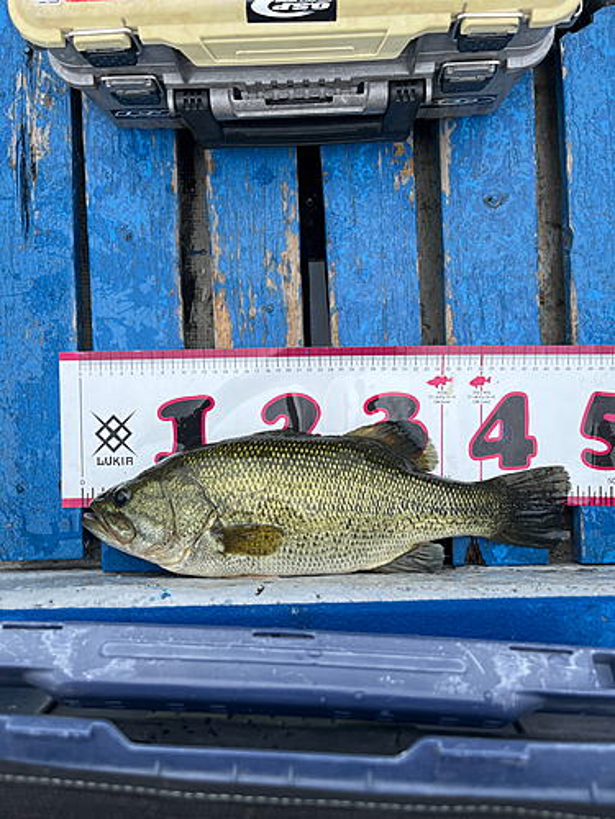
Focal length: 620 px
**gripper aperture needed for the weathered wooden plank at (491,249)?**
8.5 cm

